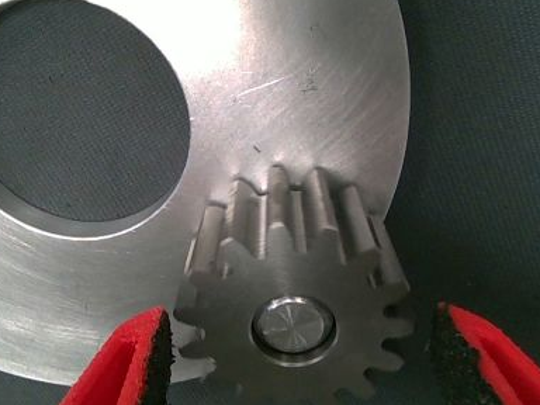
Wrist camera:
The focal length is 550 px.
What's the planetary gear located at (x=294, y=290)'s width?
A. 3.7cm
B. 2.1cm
A. 3.7cm
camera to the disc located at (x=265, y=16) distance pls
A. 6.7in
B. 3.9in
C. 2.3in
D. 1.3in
B. 3.9in
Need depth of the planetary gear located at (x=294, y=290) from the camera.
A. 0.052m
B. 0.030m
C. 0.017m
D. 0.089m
D. 0.089m
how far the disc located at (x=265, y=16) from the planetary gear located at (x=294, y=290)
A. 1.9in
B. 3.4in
A. 1.9in
